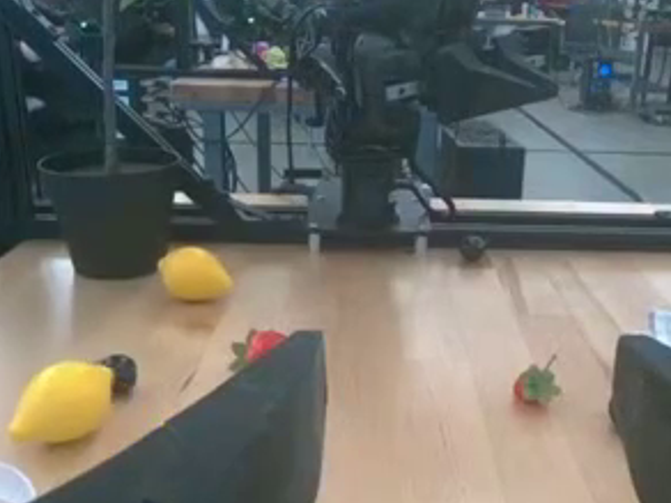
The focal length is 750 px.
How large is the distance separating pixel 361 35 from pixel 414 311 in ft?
0.79

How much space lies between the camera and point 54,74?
2.273 feet

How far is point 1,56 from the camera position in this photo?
26.84 inches

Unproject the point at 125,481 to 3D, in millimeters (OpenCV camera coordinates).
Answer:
(-19, 21, 68)

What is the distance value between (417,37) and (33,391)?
0.40m

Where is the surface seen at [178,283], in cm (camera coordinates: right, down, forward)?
(-12.3, 2.6, 60.4)

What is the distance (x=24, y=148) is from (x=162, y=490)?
0.71 meters

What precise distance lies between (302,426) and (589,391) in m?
0.43

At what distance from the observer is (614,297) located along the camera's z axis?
0.64m

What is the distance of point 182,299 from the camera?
0.61 m

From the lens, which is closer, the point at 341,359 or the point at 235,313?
the point at 341,359

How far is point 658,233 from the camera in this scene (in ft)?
2.49

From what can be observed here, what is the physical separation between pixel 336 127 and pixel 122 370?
0.33 m

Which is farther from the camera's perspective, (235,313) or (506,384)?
(235,313)

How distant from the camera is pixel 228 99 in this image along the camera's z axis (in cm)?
174.7

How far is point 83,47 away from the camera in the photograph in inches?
27.09

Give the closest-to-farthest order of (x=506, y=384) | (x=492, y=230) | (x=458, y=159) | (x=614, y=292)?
(x=506, y=384) < (x=614, y=292) < (x=492, y=230) < (x=458, y=159)

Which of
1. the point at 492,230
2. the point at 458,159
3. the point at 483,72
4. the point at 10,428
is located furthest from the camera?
the point at 458,159

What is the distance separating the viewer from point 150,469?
0.07 m

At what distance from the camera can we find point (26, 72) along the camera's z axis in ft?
2.30

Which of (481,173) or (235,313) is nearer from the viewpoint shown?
(235,313)

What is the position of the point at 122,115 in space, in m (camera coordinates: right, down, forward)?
(-0.190, -0.122, 0.691)

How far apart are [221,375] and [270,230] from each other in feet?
0.91
